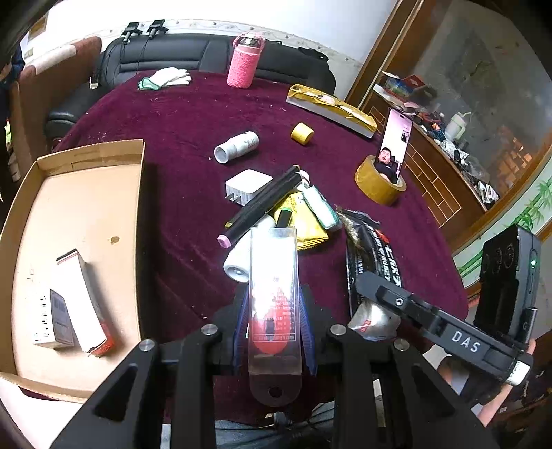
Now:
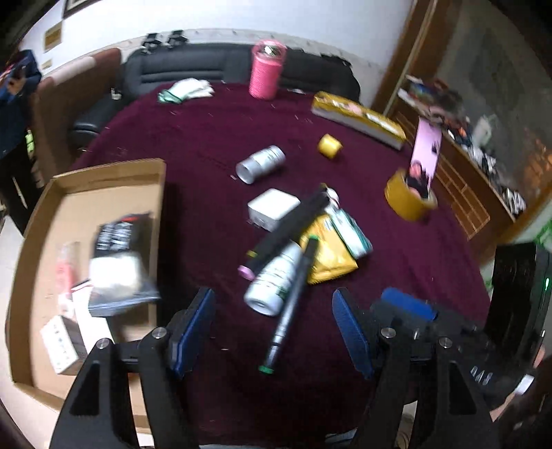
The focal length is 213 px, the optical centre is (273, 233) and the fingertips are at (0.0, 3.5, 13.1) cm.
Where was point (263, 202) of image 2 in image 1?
[238, 180]
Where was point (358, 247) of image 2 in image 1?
[329, 220]
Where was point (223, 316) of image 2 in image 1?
[200, 283]
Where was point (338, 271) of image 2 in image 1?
[309, 242]
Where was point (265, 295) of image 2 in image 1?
[242, 263]
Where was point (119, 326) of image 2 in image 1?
[102, 296]
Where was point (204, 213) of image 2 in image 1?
[182, 190]
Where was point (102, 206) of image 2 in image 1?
[84, 186]
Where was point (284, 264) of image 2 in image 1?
[258, 234]
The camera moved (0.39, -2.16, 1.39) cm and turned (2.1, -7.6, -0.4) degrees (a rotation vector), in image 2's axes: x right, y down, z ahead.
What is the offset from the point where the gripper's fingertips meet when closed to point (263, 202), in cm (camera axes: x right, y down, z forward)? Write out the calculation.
In image 1: (238, 180)
Lens distortion: too large to triangulate
Estimated depth ≈ 25.7 cm
Right of the camera = (x - centre x) × depth / focal length = (263 - 273) × 25.7 / 213 = -1.2 cm
Down from the camera = (y - centre y) × depth / focal length = (202 - 233) × 25.7 / 213 = -3.7 cm
From the fingertips = (right, down, depth) - fingertips = (-1.2, -3.7, 25.7) - (0.0, 3.5, 13.1) = (-1.2, -7.2, 12.6) cm
Would closing now pinch that exact spot? no
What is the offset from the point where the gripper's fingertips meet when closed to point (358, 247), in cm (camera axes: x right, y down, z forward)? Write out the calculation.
In image 1: (329, 220)
Lens distortion: too large to triangulate
Estimated depth ≈ 20.9 cm
Right of the camera ≈ 8.9 cm
Down from the camera ≈ 1.5 cm
From the fingertips = (right, down, depth) - fingertips = (8.9, 1.5, 20.9) - (0.0, 3.5, 13.1) = (8.9, -2.0, 7.8) cm
Would closing now pinch that exact spot? no
